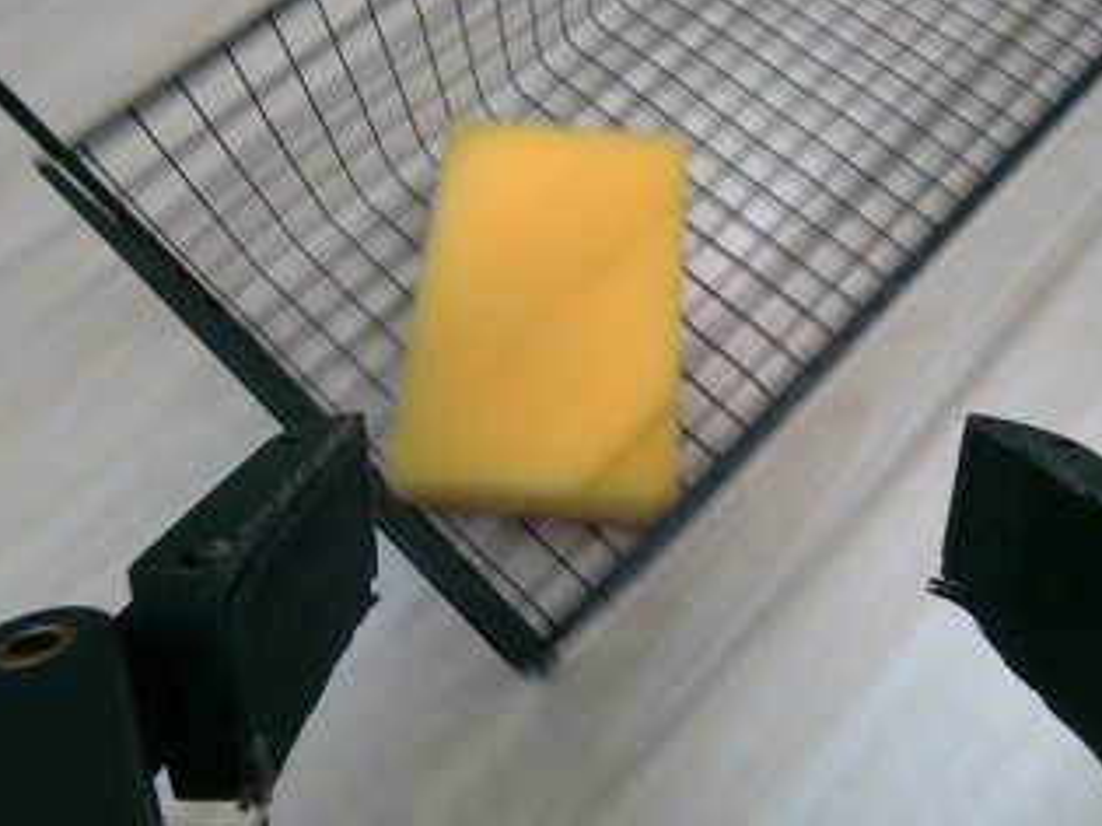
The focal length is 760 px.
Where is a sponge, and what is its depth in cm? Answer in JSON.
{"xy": [544, 316], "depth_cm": 19.4}
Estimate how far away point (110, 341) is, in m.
0.228
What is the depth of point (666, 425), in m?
0.186
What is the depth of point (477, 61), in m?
0.260
